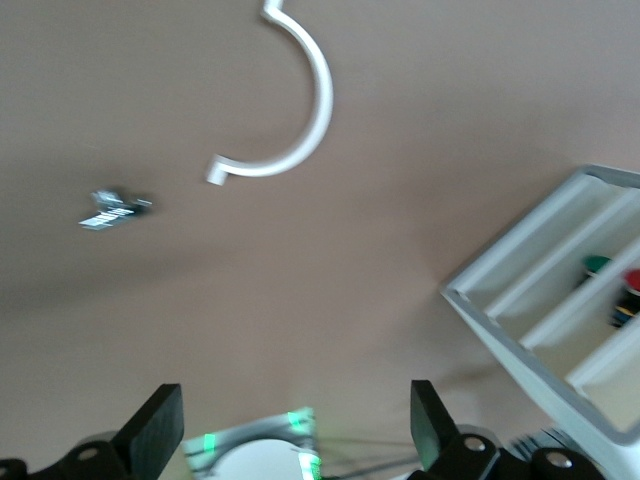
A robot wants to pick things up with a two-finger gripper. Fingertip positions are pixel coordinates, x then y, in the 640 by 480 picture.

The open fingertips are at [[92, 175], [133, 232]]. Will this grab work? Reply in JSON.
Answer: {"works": true}

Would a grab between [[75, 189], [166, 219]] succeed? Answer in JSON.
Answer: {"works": true}

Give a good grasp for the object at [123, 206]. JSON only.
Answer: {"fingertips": [[109, 174], [126, 235]]}

